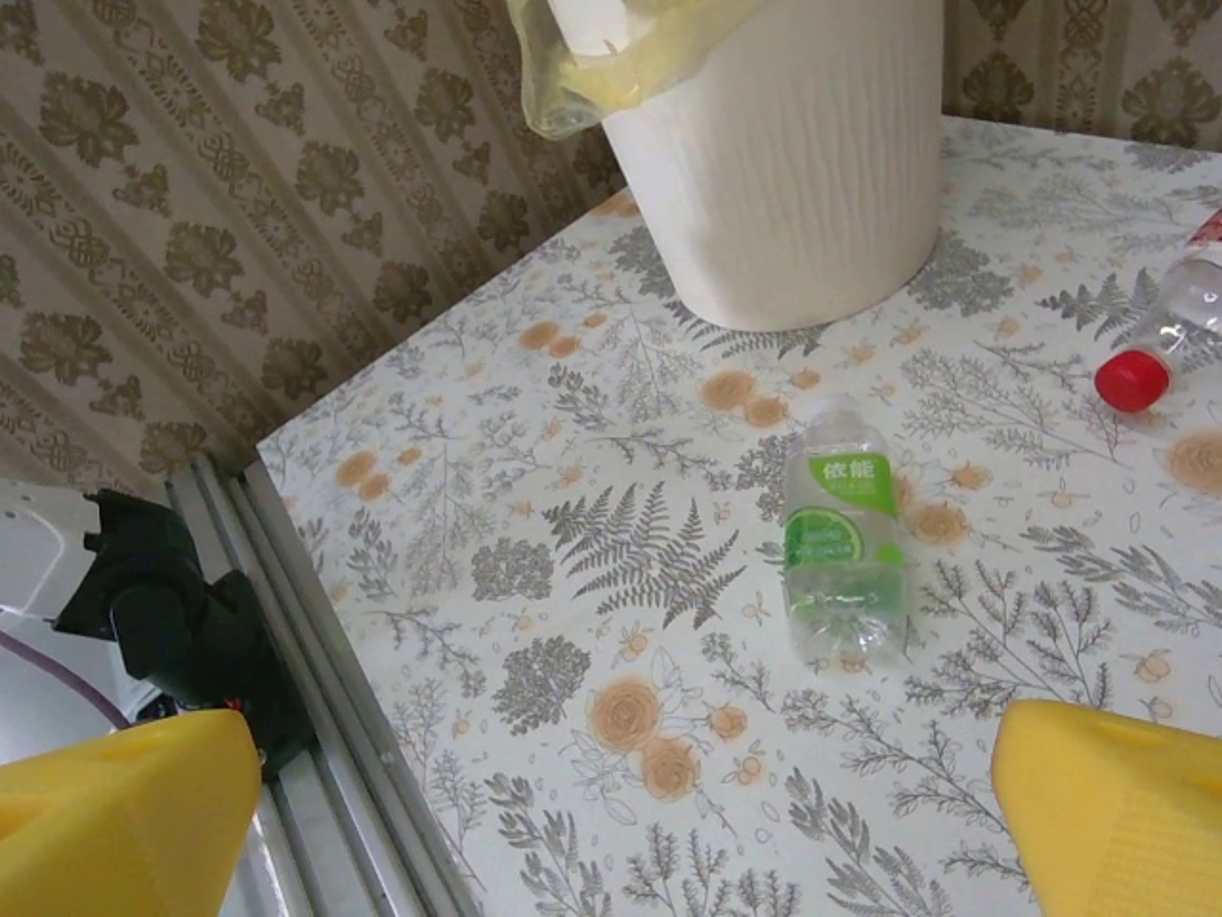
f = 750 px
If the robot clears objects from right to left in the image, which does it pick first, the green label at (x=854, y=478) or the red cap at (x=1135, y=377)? The red cap.
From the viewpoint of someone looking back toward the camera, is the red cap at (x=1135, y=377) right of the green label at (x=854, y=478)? No.
